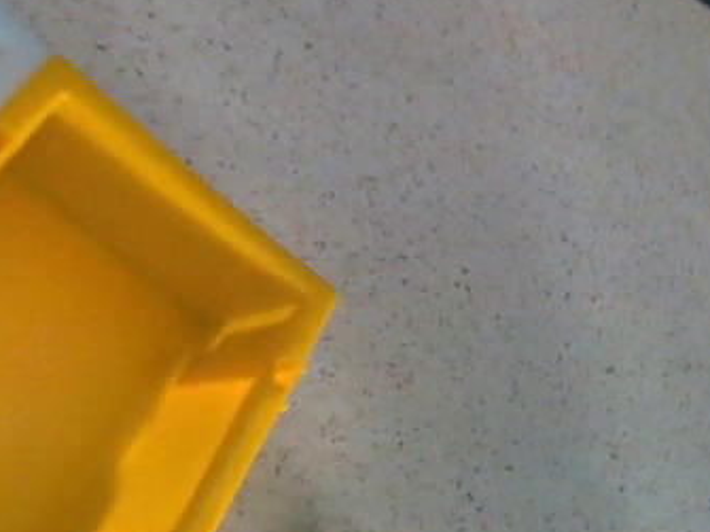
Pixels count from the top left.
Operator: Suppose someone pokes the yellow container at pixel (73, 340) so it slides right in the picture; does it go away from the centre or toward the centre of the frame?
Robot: toward the centre
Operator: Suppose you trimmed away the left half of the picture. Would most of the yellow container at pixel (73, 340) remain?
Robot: no
